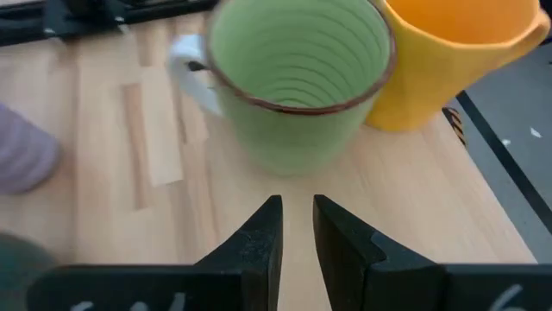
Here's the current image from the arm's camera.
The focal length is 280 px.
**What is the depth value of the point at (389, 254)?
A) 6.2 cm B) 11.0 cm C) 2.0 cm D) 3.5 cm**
A

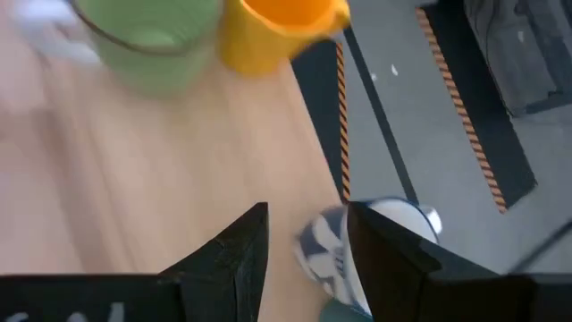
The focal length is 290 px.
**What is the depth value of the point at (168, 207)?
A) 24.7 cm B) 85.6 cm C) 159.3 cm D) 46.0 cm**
A

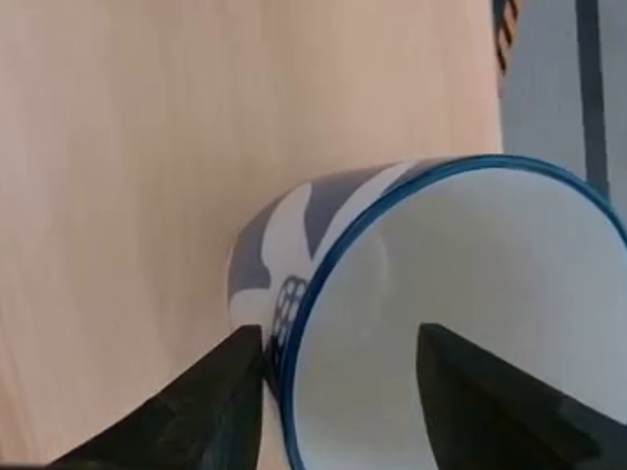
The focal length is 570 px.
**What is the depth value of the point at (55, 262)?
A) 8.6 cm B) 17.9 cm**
B

